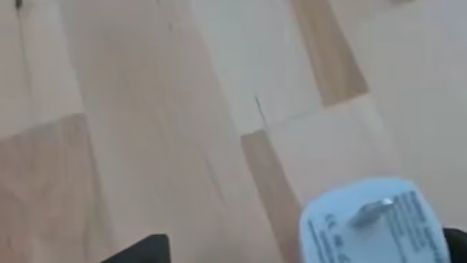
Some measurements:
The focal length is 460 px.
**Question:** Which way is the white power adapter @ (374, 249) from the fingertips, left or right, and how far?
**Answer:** right by 1.2 centimetres

